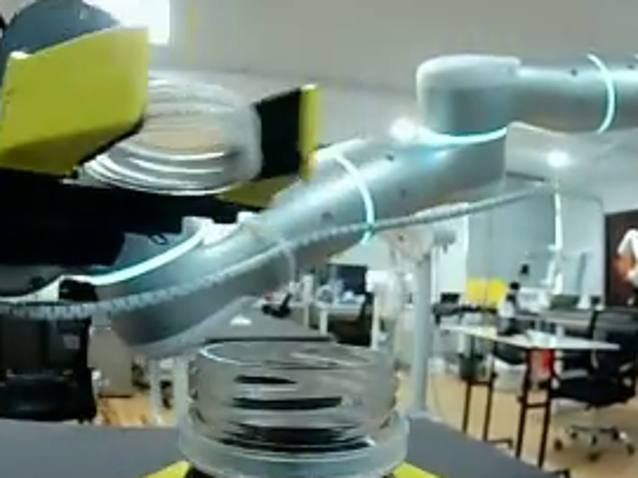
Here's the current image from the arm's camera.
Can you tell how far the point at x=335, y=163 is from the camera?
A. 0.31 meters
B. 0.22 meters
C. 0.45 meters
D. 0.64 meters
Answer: C
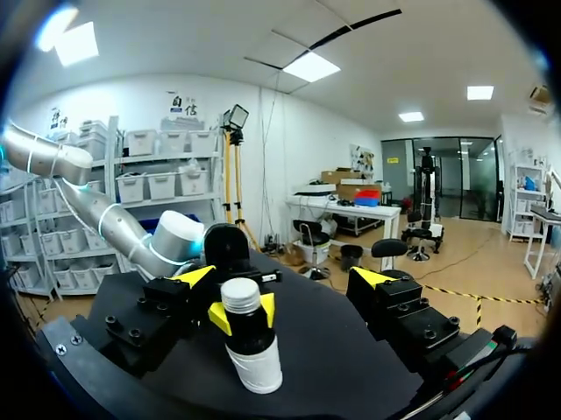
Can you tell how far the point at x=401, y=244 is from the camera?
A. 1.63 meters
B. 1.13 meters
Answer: B
